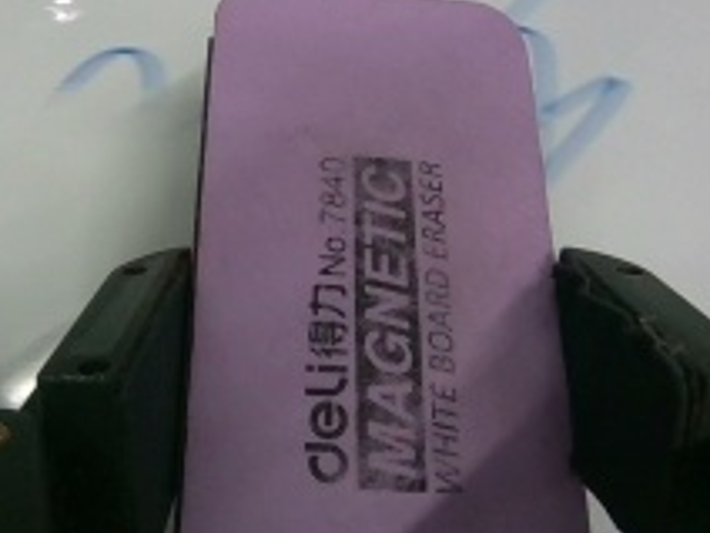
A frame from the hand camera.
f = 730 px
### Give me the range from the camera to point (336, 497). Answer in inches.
3 in

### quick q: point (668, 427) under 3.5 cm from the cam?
Nope

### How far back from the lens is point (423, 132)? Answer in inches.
4 in

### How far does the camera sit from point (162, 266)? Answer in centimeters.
9 cm

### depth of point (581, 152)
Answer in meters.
0.15 m

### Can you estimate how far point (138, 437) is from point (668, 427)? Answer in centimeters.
5 cm

